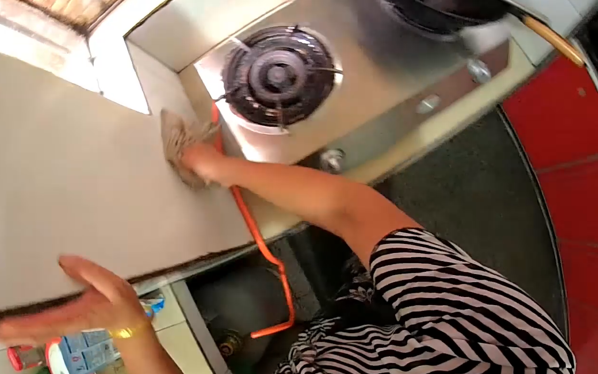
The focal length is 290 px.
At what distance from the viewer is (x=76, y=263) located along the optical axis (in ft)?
0.602

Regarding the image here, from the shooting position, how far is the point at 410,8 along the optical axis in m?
0.485

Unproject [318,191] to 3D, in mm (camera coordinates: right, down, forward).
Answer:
(23, 5, 341)

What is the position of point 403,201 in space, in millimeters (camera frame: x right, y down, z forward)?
(465, 62, 1243)

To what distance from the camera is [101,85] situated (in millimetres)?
505

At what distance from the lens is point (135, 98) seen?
0.525 m

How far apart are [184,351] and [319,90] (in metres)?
0.589

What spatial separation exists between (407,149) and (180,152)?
0.512m

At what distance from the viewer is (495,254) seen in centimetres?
125.0

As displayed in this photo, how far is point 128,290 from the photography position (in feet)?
0.735

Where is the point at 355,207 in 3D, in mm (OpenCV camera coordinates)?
(61, 22, 312)

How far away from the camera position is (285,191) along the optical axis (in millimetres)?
372

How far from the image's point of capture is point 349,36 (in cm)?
72.4

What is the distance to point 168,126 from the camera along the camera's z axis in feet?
1.624

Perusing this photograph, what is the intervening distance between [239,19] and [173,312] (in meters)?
0.746
